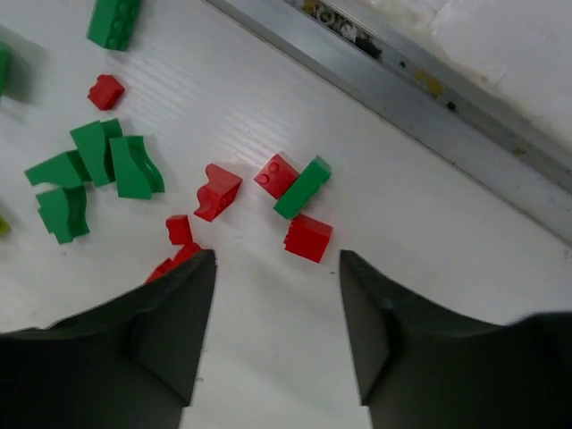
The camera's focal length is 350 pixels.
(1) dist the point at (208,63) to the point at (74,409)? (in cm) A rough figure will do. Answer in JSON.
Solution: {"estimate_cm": 16}
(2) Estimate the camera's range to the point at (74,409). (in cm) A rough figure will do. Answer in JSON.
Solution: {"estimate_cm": 6}
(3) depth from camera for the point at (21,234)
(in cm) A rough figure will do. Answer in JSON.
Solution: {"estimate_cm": 23}
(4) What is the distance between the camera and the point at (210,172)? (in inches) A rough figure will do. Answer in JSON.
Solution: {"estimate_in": 7}
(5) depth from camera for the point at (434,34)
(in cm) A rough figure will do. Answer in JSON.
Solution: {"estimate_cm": 15}
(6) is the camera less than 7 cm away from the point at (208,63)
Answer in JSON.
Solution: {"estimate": false}
